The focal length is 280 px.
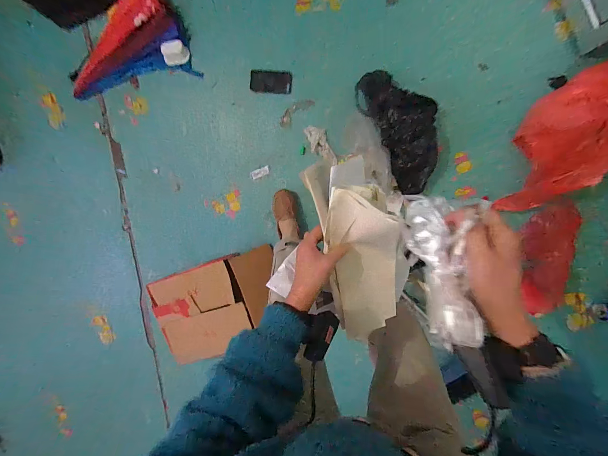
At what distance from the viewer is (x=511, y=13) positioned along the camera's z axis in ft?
2.875

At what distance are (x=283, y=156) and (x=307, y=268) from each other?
29.59 inches

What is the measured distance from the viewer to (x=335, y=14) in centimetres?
95.9

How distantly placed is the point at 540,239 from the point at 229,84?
122.5 cm

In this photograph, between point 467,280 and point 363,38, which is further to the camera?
point 363,38

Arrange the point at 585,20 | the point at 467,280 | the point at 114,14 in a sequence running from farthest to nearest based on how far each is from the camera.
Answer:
1. the point at 114,14
2. the point at 585,20
3. the point at 467,280

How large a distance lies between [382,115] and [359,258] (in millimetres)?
641

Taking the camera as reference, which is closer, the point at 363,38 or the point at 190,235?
the point at 363,38

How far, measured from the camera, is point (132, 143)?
3.613 ft

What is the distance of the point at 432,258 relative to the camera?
0.318m

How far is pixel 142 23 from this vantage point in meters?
0.972

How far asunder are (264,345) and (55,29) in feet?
4.598

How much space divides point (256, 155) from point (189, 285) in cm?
56.8

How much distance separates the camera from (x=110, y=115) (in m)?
1.090

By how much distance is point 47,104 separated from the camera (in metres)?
1.069

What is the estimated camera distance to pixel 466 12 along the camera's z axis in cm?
90.9

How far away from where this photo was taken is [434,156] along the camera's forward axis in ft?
3.054

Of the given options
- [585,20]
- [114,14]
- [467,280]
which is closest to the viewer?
[467,280]

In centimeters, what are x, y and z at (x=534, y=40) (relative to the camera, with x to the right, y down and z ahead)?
(71.9, -58.3, 88.6)

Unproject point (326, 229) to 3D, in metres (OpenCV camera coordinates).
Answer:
(0.034, 0.002, 0.427)

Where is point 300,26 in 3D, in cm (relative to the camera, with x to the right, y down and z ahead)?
(-1.0, -69.4, 97.7)

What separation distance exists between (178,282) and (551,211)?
1336 mm

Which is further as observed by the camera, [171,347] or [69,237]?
[171,347]
